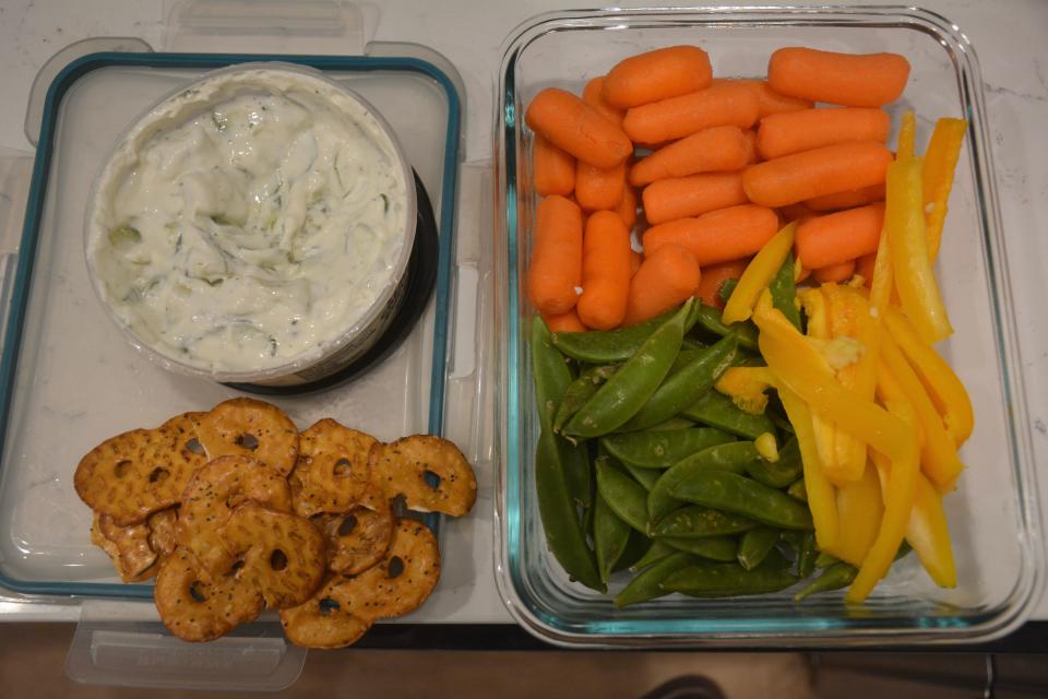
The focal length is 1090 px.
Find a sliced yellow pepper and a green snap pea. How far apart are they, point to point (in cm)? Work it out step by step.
Sliced yellow pepper: pixel (892, 506), depth ≈ 36.3 cm
Green snap pea: pixel (557, 466), depth ≈ 37.8 cm
Offset across the image ≈ 11.2 cm
Depth offset = 37.8 - 36.3 = 1.5 cm
Total distance = √(offset across the image² + depth offset²) = √(11.2² + 1.5²) = 11.3 cm
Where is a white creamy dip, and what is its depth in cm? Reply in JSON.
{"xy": [251, 221], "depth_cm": 40.9}
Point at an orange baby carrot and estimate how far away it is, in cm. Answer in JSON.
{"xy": [817, 173], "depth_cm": 39.9}
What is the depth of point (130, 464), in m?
0.404
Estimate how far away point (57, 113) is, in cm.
46.3
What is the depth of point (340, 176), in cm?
40.7
